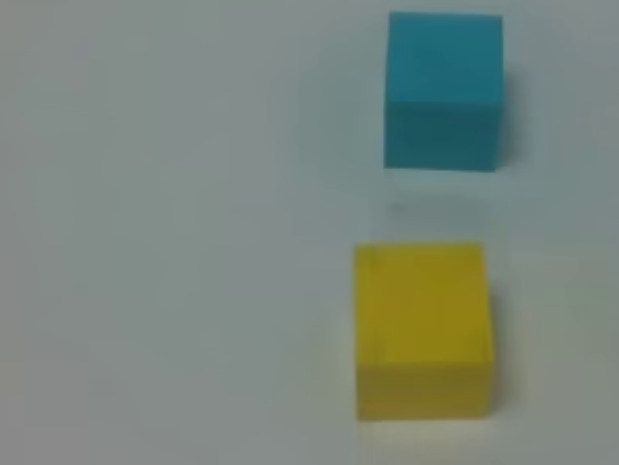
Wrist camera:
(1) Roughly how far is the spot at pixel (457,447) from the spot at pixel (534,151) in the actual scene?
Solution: Somewhere around 11.8 centimeters.
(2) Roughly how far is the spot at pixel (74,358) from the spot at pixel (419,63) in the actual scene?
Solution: Somewhere around 14.9 centimeters.
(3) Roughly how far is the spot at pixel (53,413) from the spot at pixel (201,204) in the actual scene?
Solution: Somewhere around 8.9 centimeters.
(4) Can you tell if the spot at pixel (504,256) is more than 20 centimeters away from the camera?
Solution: Yes
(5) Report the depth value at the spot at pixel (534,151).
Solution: Somewhere near 43.6 centimeters.
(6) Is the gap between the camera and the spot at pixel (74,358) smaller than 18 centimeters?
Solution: No
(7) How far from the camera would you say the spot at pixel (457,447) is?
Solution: Roughly 37.3 centimeters.
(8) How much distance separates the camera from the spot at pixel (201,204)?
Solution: I'd estimate 43.2 centimeters.
